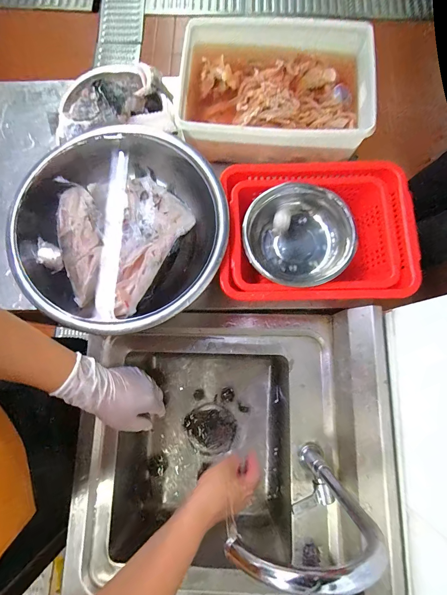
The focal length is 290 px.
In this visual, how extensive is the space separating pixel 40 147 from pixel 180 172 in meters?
0.331

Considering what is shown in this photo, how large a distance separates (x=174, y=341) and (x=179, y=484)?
344mm

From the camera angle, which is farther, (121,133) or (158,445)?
(158,445)

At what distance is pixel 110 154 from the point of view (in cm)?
50.5

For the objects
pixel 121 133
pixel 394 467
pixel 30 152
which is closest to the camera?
pixel 394 467

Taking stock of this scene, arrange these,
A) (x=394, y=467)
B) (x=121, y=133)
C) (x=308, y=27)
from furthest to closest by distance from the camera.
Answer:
(x=308, y=27)
(x=121, y=133)
(x=394, y=467)

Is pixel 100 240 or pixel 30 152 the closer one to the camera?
pixel 100 240

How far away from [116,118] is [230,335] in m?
0.455

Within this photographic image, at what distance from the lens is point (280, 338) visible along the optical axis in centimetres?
55.1

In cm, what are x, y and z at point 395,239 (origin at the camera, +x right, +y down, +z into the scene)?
(28.3, -9.6, 48.1)

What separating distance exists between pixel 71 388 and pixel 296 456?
1.315 feet

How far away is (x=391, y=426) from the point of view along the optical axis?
1.387 feet

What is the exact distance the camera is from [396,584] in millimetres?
383

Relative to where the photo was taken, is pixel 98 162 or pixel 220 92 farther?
pixel 220 92

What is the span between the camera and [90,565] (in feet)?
1.586

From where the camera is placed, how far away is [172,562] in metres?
0.344

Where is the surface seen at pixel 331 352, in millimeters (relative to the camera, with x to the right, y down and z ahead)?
(199, 102, 538)

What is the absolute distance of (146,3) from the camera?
1.737 m

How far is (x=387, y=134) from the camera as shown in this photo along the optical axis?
71.28 inches

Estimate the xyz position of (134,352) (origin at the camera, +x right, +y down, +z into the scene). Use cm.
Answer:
(-17.1, 10.6, 56.2)

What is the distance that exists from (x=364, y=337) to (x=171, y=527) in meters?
0.374

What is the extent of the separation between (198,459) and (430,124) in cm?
217.8

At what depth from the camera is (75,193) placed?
48.6cm
